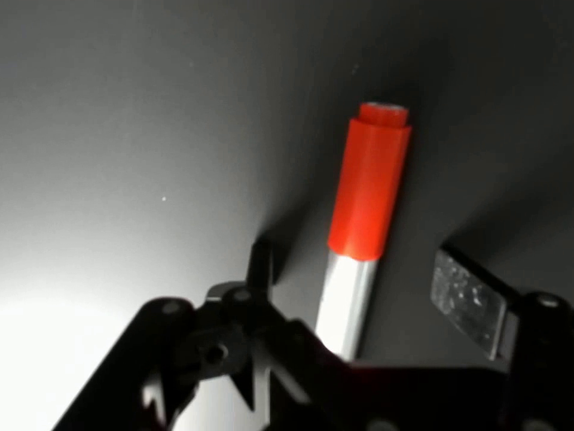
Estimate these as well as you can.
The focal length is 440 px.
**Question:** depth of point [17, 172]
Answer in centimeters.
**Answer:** About 15.3 centimetres from the camera.

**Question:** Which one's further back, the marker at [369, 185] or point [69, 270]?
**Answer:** Point [69, 270] is deeper.

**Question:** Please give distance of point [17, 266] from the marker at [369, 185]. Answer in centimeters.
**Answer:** It's about 13.6 centimetres.

